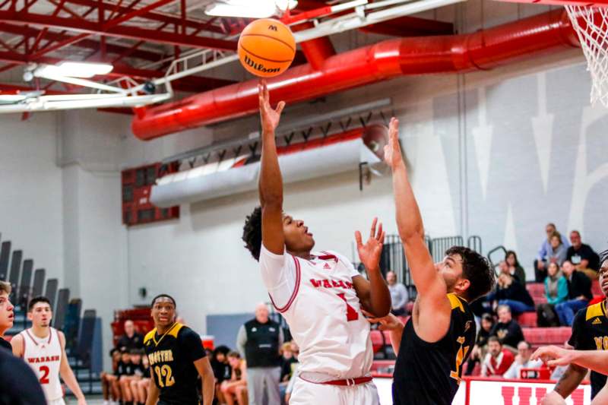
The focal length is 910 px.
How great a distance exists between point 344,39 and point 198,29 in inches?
137

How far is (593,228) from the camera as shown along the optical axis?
16.1 meters

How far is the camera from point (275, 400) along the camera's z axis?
49.1 feet

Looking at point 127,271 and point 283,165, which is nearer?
point 283,165

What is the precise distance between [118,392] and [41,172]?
30.1 feet

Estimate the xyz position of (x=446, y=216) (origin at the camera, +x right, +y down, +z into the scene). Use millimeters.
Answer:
(2916, 280, 18688)

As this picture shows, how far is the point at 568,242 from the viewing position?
1623 cm

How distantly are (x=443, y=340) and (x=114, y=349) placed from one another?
56.8 feet

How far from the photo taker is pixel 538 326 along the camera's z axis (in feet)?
49.9

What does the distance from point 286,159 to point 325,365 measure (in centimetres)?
1604

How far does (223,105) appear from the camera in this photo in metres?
20.7

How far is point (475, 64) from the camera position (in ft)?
55.1

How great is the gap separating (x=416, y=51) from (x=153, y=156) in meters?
11.8

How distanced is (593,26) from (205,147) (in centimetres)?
1498

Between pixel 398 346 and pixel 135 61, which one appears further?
pixel 135 61

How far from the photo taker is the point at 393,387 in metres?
4.96

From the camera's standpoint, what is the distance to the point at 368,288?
5.50 metres

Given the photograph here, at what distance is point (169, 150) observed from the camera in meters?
26.0

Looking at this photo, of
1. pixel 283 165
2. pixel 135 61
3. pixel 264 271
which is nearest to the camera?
pixel 264 271

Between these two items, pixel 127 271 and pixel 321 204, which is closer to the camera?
pixel 321 204

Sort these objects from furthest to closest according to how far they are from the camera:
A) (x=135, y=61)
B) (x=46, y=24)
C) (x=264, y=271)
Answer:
(x=135, y=61)
(x=46, y=24)
(x=264, y=271)

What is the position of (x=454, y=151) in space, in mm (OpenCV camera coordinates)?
(3072, -1042, 18688)

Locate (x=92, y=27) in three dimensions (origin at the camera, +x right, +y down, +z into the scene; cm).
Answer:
(-395, -326, 1705)
